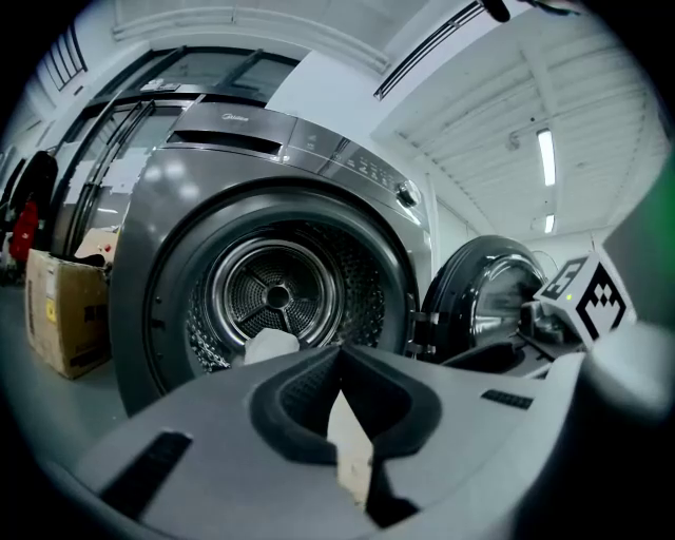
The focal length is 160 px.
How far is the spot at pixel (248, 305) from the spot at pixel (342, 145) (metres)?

Approx. 0.622 metres.

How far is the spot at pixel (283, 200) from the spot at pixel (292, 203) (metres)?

Approx. 0.014 metres.

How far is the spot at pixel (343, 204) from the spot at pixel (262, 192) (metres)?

Approx. 0.127 metres.

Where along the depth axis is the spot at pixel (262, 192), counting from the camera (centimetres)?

Approx. 19.3 centimetres.

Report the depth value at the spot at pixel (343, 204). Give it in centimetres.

Approx. 25.3 centimetres.

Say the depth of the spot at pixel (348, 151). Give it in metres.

Approx. 0.259 metres.

